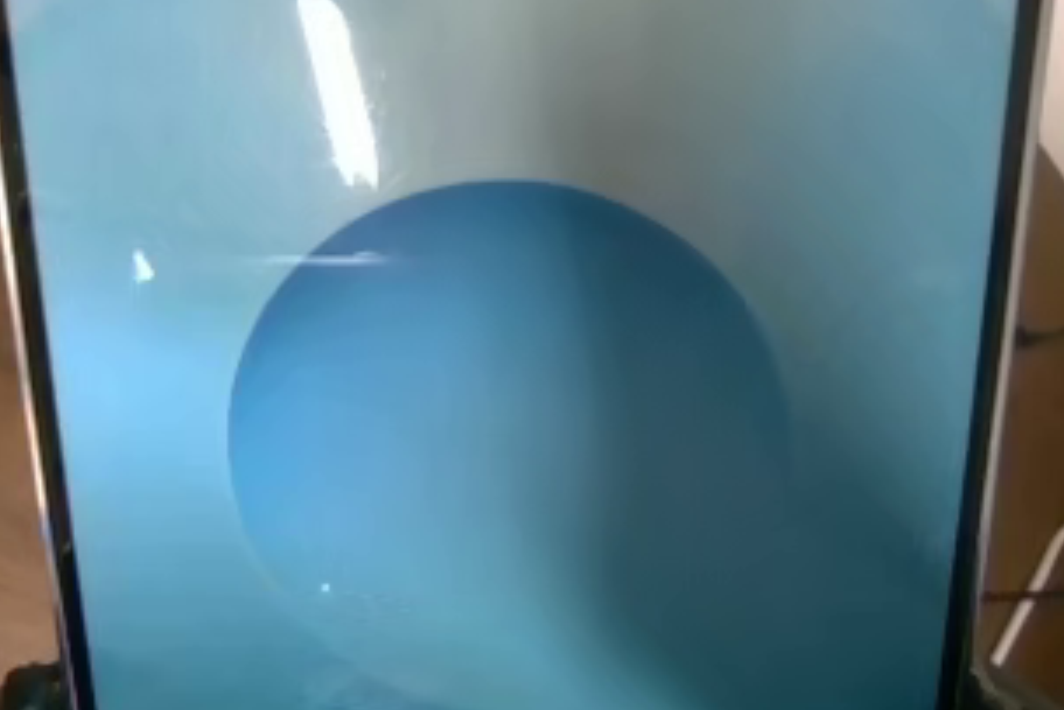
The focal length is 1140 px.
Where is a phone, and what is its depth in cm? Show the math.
Location: (509, 57)
Opposite edges: (21, 359), (1001, 354)
Span in the image = sqrt((1001 - 21)^2 + (359 - 354)^2) = 980 px
Actual span ≈ 7.2 cm
Depth = focal length * actual span / span in the image = 1140 * 7.2 / 980 = 8.4 cm
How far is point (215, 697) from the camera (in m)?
0.09
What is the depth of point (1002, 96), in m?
0.08
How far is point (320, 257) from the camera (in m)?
0.08
